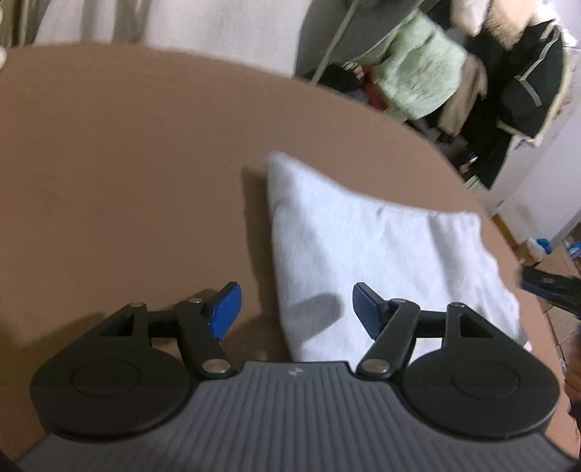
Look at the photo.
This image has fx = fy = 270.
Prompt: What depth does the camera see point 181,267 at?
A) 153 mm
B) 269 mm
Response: A

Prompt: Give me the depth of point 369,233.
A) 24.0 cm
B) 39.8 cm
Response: A

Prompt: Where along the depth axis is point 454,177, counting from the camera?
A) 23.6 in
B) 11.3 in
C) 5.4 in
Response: A

